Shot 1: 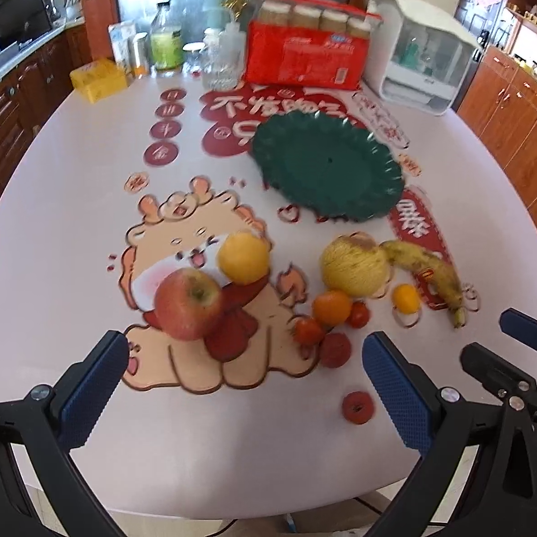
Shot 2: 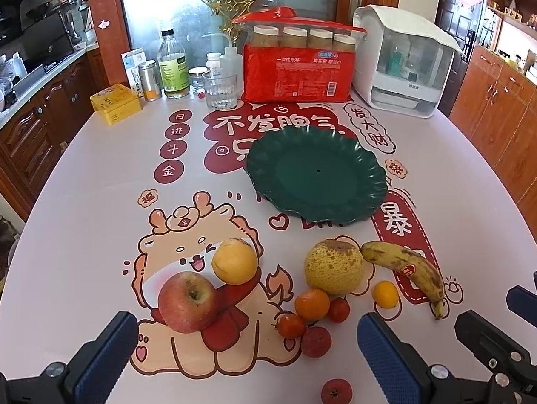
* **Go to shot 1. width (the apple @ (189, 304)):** 6 centimeters
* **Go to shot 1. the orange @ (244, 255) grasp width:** 5 centimeters
